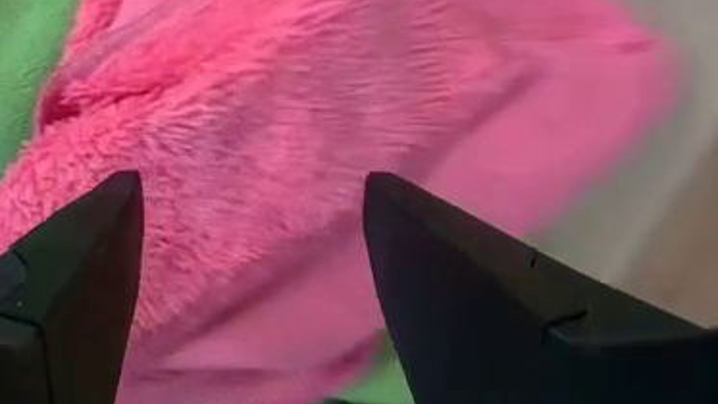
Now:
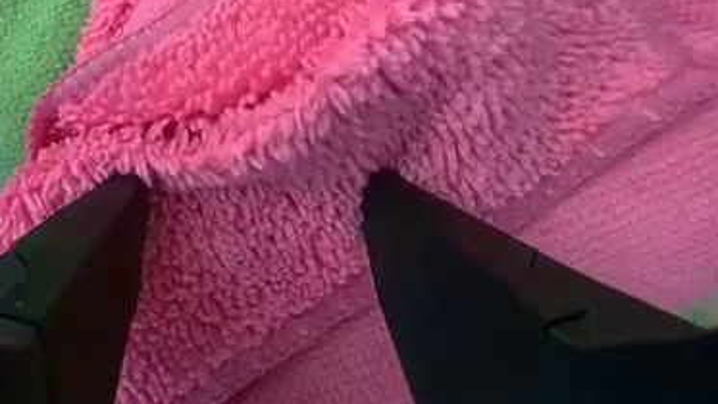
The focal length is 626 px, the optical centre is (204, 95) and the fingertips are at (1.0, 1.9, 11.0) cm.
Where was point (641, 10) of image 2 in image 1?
[477, 20]
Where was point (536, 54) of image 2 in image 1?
[407, 46]
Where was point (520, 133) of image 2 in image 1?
[401, 100]
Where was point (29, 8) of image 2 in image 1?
[23, 19]
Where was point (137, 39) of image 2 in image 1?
[131, 29]
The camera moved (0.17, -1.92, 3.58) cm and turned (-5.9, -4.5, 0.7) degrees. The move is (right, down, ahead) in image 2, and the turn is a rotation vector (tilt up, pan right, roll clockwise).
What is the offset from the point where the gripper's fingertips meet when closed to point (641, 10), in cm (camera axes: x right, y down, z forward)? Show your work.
Same point in image 1: (477, 20)
Lens distortion: small
Corrected for the turn = (477, 20) rotated by (5.9, 4.5, -0.7) degrees = (542, -55)
Shift in x = 542 - 641 = -99 px
Pixels from centre = 542 - 204 = 338 px
Depth = (focal length * move right - pixels from centre * move ahead) / shift = (626 * 0.17 - 338 * 3.58) / (-99) = (106.42 - 1210.04) / (-99) = -1103.62 / (-99) = 11.1 cm
Right of the camera ≈ 7.9 cm
Down from the camera ≈ -1.5 cm
From the fingertips = (right, down, depth) - fingertips = (7.9, -1.5, 11.1) - (1.0, 1.9, 11.0) = (6.9, -3.4, 0.1) cm
Between the fingers? no
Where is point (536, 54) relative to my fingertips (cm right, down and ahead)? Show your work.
Same point in image 1: (407, 46)
Lens distortion: small
Corrected for the turn = (407, 46) rotated by (5.9, 4.5, -0.7) degrees = (465, -25)
Shift in y = -25 - 54 = -79 px
Pixels from centre = -25 - 95 = -120 px
Depth = (focal length * move down - pixels from centre * move ahead) / shift = (626 * (-1.92) - (-120) * 3.58) / (-79) = (-1201.92 - (-429.6)) / (-79) = -772.32 / (-79) = 9.8 cm
Right of the camera = (x - centre x) * depth / focal length = (536 - 204) * 9.8 / 626 = 5.2 cm
Down from the camera = (y - centre y) * depth / focal length = (54 - 95) * 9.8 / 626 = -0.6 cm
From the fingertips = (right, down, depth) - fingertips = (5.2, -0.6, 9.8) - (1.0, 1.9, 11.0) = (4.2, -2.5, -1.2) cm
Between the fingers? no
